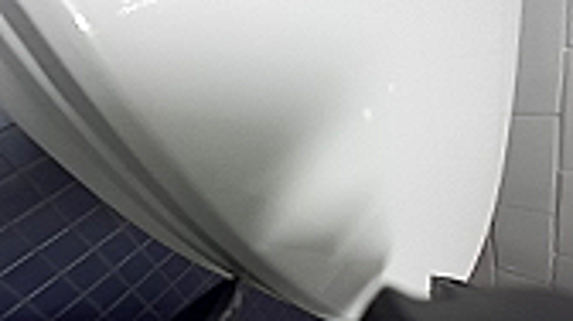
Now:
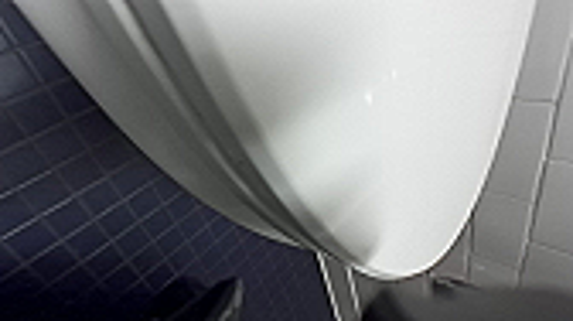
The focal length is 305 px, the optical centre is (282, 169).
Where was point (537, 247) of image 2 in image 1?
[566, 261]
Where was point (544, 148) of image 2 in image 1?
[554, 158]
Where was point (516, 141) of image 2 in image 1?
[525, 154]
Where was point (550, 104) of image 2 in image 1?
[554, 116]
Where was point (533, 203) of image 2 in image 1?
[554, 215]
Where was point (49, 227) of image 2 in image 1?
[66, 286]
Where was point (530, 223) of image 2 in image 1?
[553, 235]
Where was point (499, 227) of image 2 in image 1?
[521, 241]
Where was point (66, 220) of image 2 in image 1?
[82, 277]
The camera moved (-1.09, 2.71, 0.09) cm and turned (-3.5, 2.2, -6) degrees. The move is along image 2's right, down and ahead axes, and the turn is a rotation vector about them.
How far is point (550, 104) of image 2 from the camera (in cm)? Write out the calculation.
In image 1: (554, 116)
Lens distortion: small
With the camera's turn undone = (554, 116) rotated by (3.5, -2.2, 6) degrees = (541, 126)
Disparity in y = 126 − 104 = 22 px
Pixels from centre = 126 − 169 = -43 px
Depth = (focal length × move down − pixels from centre × move ahead) ÷ disparity = (305 × 2.71 − (-43) × 0.09) ÷ 22 = (826.55 − (-3.87)) ÷ 22 = 830.42 ÷ 22 = 37.7 cm
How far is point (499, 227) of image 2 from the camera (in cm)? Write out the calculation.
In image 1: (521, 241)
Lens distortion: small
With the camera's turn undone = (521, 241) rotated by (3.5, -2.2, 6) degrees = (492, 243)
Disparity in y = 243 − 227 = 16 px
Pixels from centre = 243 − 169 = 74 px
Depth = (focal length × move down − pixels from centre × move ahead) ÷ disparity = (305 × 2.71 − 74 × 0.09) ÷ 16 = (826.55 − 6.66) ÷ 16 = 819.89 ÷ 16 = 51.2 cm
